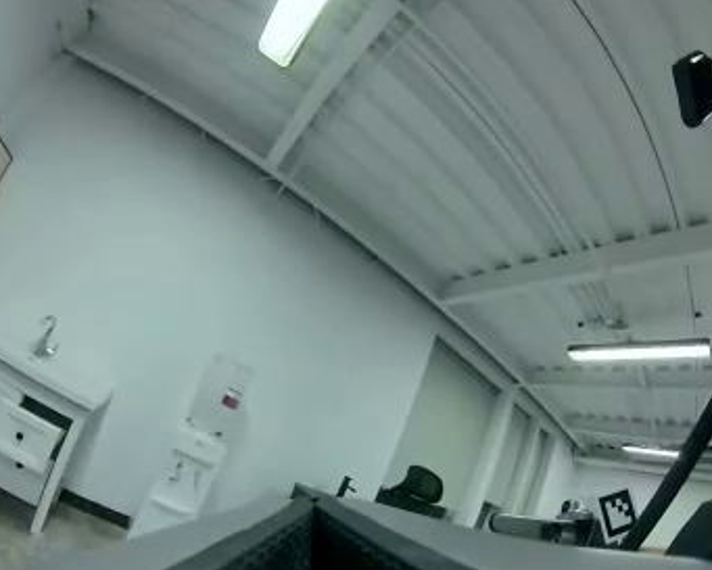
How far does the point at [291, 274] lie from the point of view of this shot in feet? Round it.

8

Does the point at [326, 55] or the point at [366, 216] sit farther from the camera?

point at [366, 216]

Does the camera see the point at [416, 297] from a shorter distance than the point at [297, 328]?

No.

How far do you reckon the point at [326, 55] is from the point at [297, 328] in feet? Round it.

6

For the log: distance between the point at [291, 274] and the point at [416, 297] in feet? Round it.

4

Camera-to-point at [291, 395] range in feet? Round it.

7

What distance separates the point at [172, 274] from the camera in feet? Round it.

6

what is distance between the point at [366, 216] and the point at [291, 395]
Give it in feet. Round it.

5

